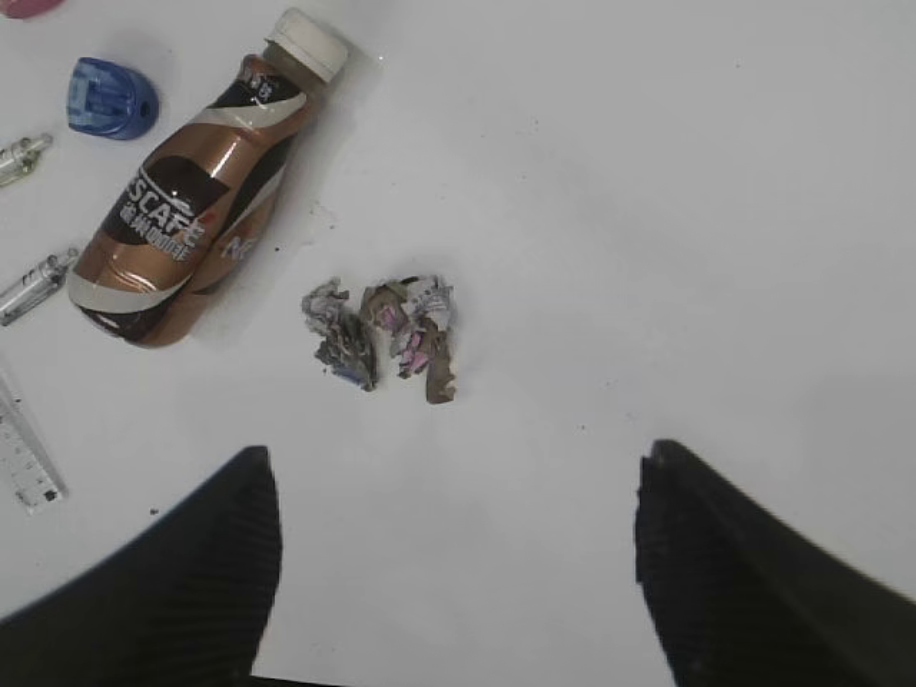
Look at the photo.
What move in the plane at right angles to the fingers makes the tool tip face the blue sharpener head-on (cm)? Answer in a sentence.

You'd go 16.1 centimeters left and 2.8 centimeters up.

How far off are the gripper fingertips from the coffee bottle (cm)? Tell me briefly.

About 22.2 centimeters.

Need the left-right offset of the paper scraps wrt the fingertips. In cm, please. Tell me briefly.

Roughly 1.5 centimeters left for the paper scraps.

